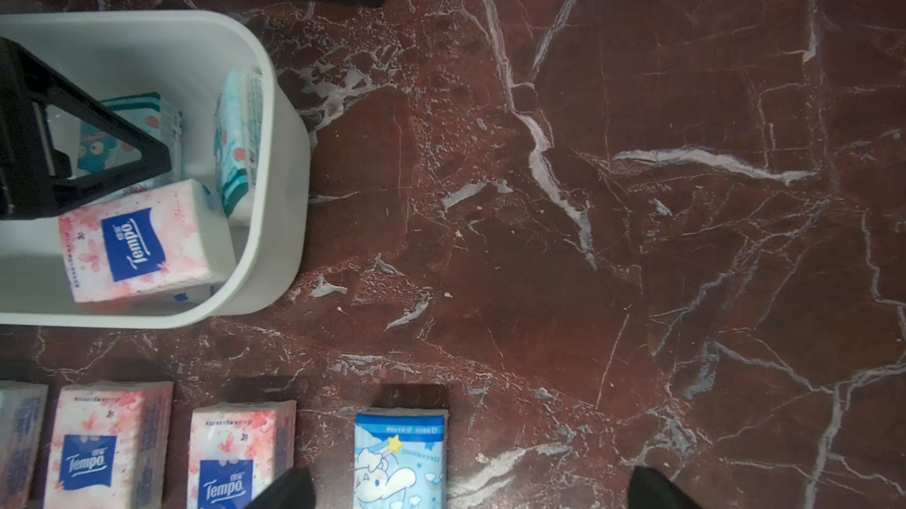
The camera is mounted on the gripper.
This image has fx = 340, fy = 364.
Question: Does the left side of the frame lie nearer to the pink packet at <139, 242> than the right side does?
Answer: Yes.

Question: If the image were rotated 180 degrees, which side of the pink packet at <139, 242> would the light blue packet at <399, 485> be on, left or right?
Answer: Left.

